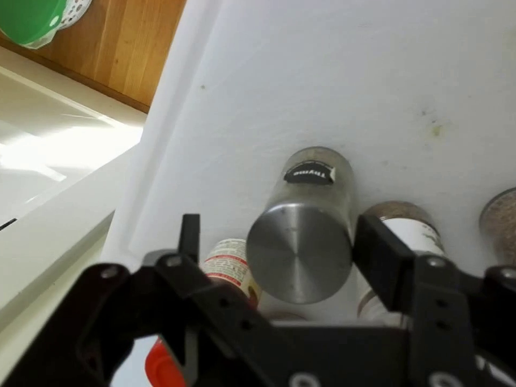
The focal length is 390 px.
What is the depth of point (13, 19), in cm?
111.9
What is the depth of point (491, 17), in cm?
18.9
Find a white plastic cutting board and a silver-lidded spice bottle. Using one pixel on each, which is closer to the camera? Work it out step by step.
White plastic cutting board: pixel (395, 81), depth ≈ 21.2 cm
Silver-lidded spice bottle: pixel (302, 229), depth ≈ 15.9 cm
Compare the depths: 15.9 < 21.2
Answer: silver-lidded spice bottle
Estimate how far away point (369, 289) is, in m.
0.176
